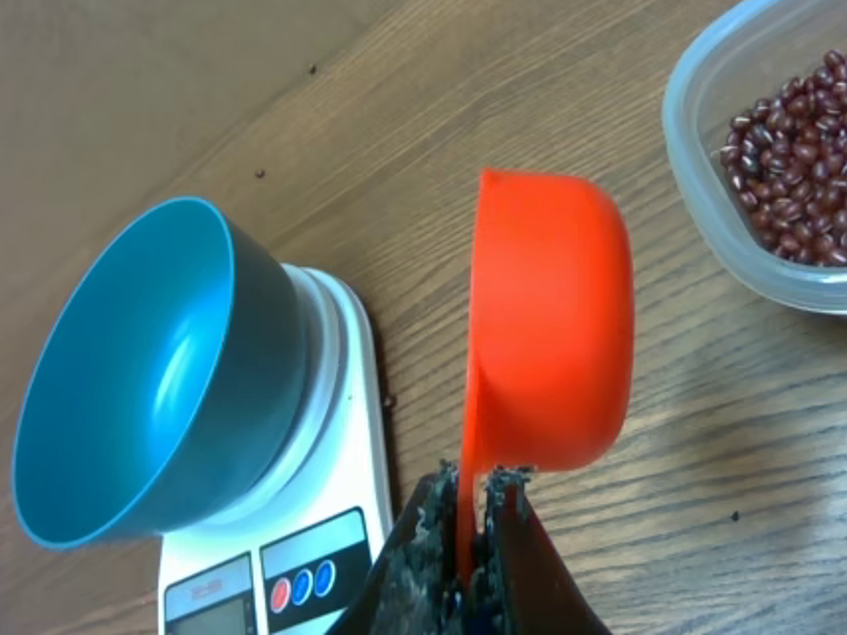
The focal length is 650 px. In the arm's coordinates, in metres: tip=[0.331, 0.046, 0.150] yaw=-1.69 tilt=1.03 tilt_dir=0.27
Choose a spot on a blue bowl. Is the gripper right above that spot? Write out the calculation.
Blue bowl: at (163, 396)
Where the gripper would land: (739, 571)
Error right in the picture ≈ -0.297 m
Error up in the picture ≈ 0.097 m
Picture right, in the arm's axes = (cos(yaw), sin(yaw)) = (cos(-1.69), sin(-1.69)) = (-0.119, -0.993)
Picture up, in the arm's axes = (-sin(yaw), cos(yaw)) = (0.993, -0.119)
Move = error right × picture right + error up × picture up = -0.297 × (-0.119, -0.993) + 0.097 × (0.993, -0.119) = (0.132, 0.283) m
Target = tip + move = (0.331, 0.046) + (0.132, 0.283) = (0.463, 0.329) m
Distance to move = √(0.132² + 0.283²) = 0.312 m
Lined up (within 0.02 m)? 0.312 ≥ 0.02, so no
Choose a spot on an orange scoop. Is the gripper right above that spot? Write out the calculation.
Orange scoop: at (551, 301)
Where the gripper would land: (739, 571)
Error right in the picture ≈ 0.016 m (as if seen from straight overhead; perspective puts the point's pixel left of the landing spot)
Error up in the picture ≈ 0.027 m
Picture right, in the arm's axes = (cos(yaw), sin(yaw)) = (cos(-1.69), sin(-1.69)) = (-0.119, -0.993)
Picture up, in the arm's axes = (-sin(yaw), cos(yaw)) = (0.993, -0.119)
Move = error right × picture right + error up × picture up = 0.016 × (-0.119, -0.993) + 0.027 × (0.993, -0.119) = (0.025, -0.019) m
Target = tip + move = (0.331, 0.046) + (0.025, -0.019) = (0.356, 0.027) m
Distance to move = √(0.025² + (-0.019)²) = 0.031 m
Lined up (within 0.02 m)? 0.031 ≥ 0.02, so no
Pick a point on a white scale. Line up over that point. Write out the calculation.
White scale: at (264, 566)
Where the gripper would land: (739, 571)
Error right in the picture ≈ -0.214 m
Error up in the picture ≈ 0.007 m
Picture right, in the arm's axes = (cos(yaw), sin(yaw)) = (cos(-1.69), sin(-1.69)) = (-0.119, -0.993)
Picture up, in the arm's axes = (-sin(yaw), cos(yaw)) = (0.993, -0.119)
Move = error right × picture right + error up × picture up = -0.214 × (-0.119, -0.993) + 0.007 × (0.993, -0.119) = (0.032, 0.212) m
Target = tip + move = (0.331, 0.046) + (0.032, 0.212) = (0.363, 0.258) m
Distance to move = √(0.032² + 0.212²) = 0.214 m
Already lined up (within 0.02 m)? 0.214 ≥ 0.02, so no
